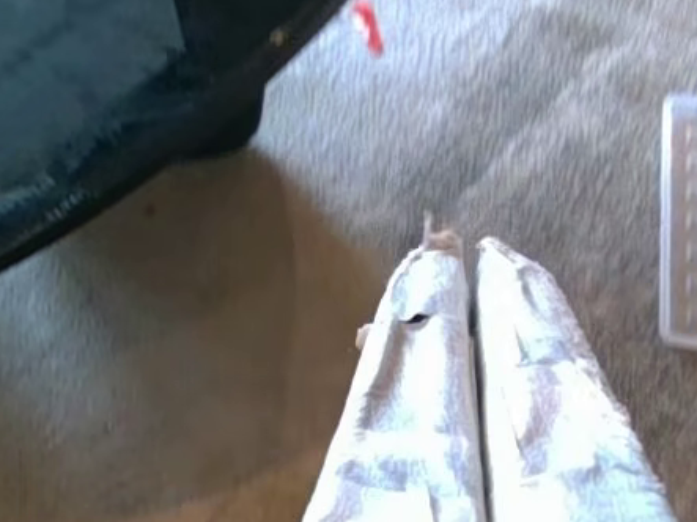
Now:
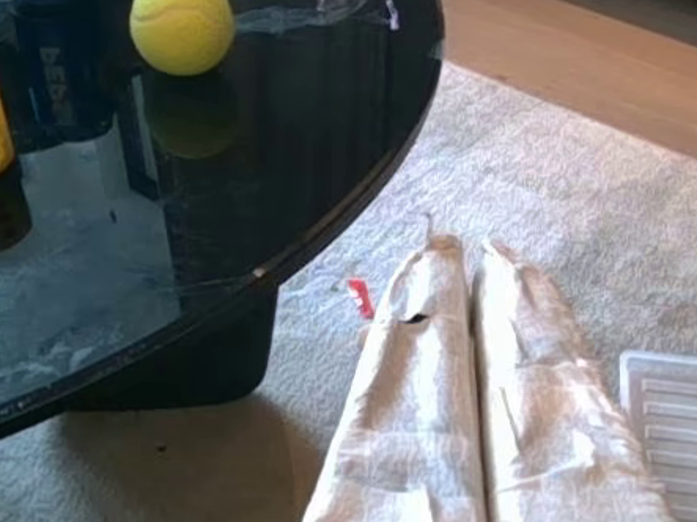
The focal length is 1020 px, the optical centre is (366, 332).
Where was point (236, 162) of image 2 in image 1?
out of view
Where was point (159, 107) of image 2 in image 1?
out of view
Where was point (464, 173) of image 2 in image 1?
out of view
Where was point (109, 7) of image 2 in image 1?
out of view
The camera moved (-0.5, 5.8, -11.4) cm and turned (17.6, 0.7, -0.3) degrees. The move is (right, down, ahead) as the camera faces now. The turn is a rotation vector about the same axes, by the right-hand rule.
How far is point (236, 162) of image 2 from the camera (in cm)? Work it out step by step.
Same point in image 1: out of view, so can't triangulate
Depth ≈ 61.0 cm
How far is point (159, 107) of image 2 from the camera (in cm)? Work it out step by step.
Same point in image 1: out of view, so can't triangulate
Depth ≈ 65.9 cm
